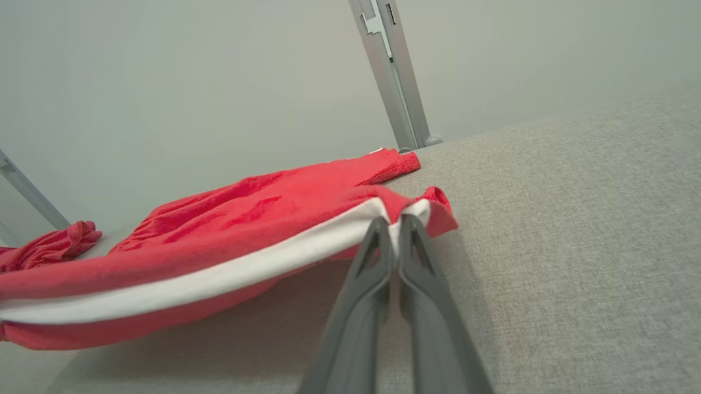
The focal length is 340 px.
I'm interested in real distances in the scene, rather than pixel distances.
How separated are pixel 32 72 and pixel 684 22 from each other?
125.7cm

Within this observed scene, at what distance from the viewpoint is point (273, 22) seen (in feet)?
2.04

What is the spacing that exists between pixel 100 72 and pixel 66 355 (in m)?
0.65

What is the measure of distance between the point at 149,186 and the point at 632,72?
107.1 cm

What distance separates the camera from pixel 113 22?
667mm

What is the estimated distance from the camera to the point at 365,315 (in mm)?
71

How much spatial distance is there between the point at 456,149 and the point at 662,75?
50.6cm

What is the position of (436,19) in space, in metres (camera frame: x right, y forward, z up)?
(0.150, 0.574, 0.309)

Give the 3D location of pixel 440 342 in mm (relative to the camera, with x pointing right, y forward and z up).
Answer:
(17, 63, -28)

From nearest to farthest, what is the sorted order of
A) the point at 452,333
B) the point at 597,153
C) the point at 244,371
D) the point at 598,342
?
the point at 452,333 < the point at 598,342 < the point at 244,371 < the point at 597,153

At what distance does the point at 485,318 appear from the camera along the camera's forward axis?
0.17m

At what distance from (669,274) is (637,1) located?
22.77 inches

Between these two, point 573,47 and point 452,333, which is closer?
point 452,333

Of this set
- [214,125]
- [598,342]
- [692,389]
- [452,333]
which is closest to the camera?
[452,333]

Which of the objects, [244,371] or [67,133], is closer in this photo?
[244,371]

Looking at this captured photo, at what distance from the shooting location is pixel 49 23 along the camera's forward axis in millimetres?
687

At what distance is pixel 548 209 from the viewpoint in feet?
0.71

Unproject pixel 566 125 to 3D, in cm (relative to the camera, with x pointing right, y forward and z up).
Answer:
(21.3, 31.2, 7.1)

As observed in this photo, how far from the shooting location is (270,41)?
0.64 m

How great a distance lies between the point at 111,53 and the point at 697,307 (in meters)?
0.91

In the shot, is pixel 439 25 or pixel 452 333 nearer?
pixel 452 333

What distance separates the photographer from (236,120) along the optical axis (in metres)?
0.74

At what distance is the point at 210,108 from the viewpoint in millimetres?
736
